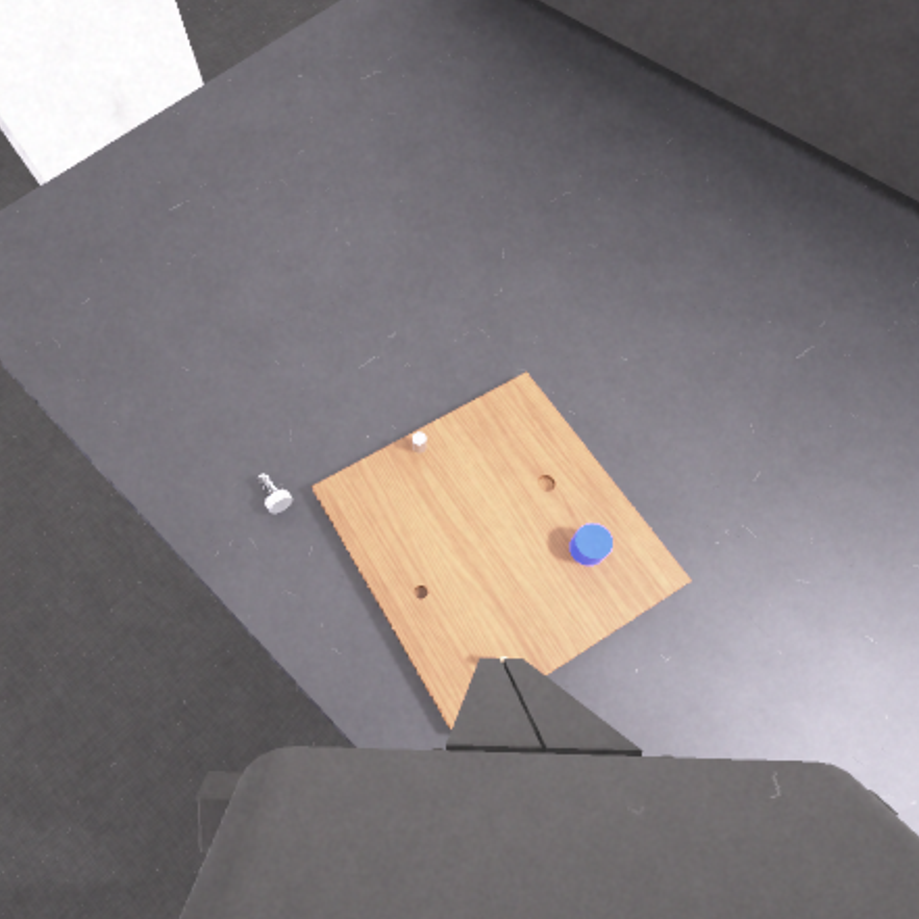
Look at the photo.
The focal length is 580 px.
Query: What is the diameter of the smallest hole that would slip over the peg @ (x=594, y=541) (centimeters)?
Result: 2.5 centimeters
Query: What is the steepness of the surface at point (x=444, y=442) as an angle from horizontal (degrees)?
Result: 0 degrees
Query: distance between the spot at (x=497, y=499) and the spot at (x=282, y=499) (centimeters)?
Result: 15.5 centimeters
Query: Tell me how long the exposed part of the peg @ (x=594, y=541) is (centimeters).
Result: 1.7 centimeters
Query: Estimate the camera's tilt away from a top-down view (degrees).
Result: 26 degrees
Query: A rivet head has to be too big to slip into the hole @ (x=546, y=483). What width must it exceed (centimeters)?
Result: 1.3 centimeters
